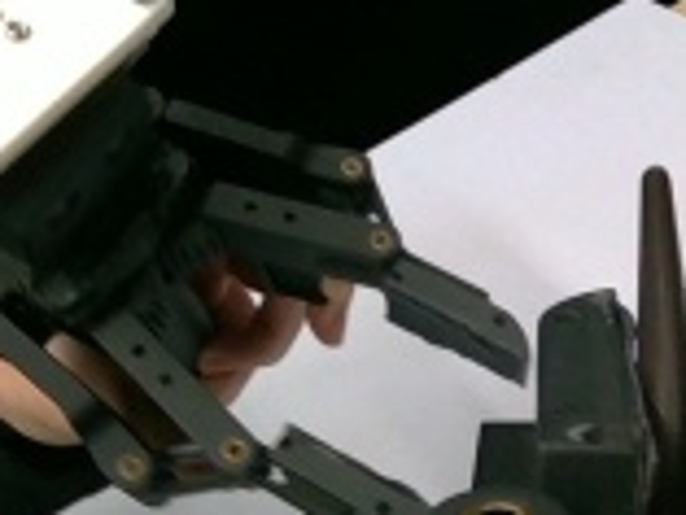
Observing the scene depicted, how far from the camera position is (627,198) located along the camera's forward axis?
501 mm

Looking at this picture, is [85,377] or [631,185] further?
[631,185]

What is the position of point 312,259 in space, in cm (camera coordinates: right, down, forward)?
(-0.7, 0.1, 24.9)

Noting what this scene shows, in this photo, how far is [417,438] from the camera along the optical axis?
43.7cm

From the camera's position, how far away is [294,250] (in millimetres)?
250

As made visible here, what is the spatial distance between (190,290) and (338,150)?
0.179ft

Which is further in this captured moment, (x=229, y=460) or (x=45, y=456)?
(x=45, y=456)

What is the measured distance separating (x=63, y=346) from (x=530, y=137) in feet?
1.261

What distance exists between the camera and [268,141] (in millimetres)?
259

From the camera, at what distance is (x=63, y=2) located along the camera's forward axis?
0.717 feet

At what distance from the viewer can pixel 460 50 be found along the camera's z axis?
1.231 m

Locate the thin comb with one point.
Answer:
[661, 346]

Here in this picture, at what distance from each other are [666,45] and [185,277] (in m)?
0.436

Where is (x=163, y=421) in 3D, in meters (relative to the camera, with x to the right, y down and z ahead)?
(-0.042, 0.040, 0.244)

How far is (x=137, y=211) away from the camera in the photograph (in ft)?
0.836

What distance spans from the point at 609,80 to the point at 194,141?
1.293ft

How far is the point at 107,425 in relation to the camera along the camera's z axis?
0.232 meters

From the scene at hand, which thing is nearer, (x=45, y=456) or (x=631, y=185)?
(x=45, y=456)
